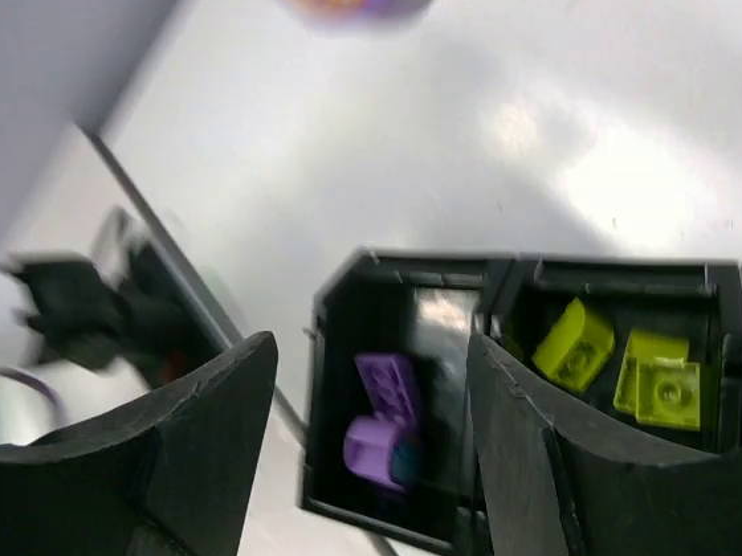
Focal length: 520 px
If the block at (573,352) is the target, which direction of camera turn would worsen the aim, right or left?
left

After swapping the purple top brick at (387,376) with the block at (573,352), is the block at (573,352) on the right or left side of the purple top brick at (387,376), as seen by the camera?
left

